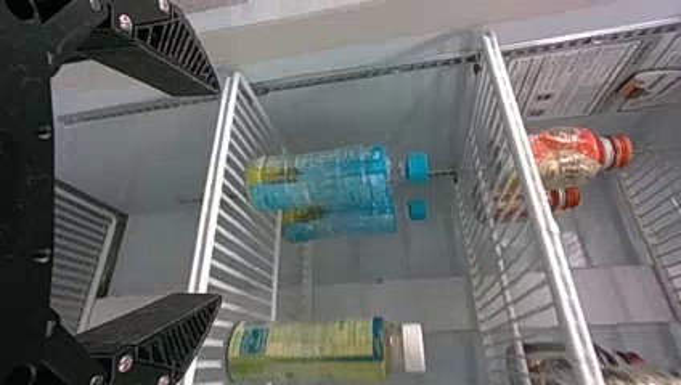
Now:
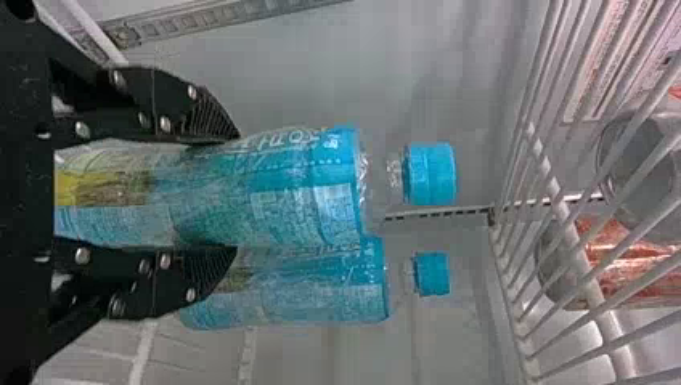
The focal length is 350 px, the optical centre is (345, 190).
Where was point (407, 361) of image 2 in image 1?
[403, 263]
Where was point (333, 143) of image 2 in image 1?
[377, 153]
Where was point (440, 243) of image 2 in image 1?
[424, 192]
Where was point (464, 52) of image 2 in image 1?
[435, 93]
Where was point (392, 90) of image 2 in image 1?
[396, 110]
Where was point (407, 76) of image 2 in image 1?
[404, 104]
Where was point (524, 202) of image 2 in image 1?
[468, 169]
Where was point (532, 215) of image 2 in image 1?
[471, 179]
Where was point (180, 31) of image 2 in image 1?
[289, 87]
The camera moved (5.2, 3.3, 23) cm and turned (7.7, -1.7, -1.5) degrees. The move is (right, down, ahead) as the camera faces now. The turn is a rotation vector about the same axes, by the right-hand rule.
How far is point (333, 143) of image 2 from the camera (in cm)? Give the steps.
In image 1: (377, 153)
Lens distortion: small
With the camera's turn undone = (377, 153) rotated by (-7.7, 1.7, 1.5) degrees = (388, 201)
Shift in y = 201 - 143 = 58 px
Pixels from centre = 201 - 190 = 11 px
Depth = (focal length * move down - pixels from centre * move ahead) / shift = (350 * 3.3 - 11 * 23) / 58 = (1155 - 253) / 58 = 902 / 58 = 15.6 cm
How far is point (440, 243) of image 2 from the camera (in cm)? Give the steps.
In image 1: (424, 192)
Lens distortion: small
With the camera's turn undone = (424, 192) rotated by (-7.7, 1.7, 1.5) degrees = (435, 242)
Shift in x = 435 - 440 = -5 px, too small to triangulate
Depth by eye ~ 42.7 cm
